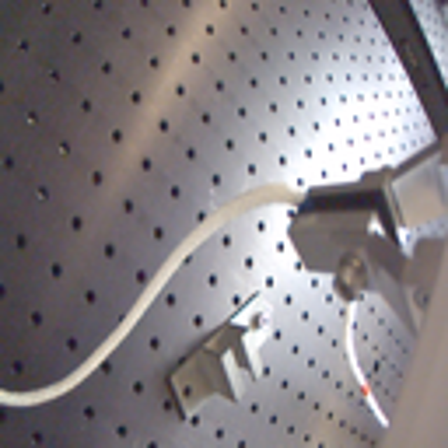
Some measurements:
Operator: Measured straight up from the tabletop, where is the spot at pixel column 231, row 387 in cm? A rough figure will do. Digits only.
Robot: 3
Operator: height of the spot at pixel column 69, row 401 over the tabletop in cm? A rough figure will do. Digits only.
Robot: 0
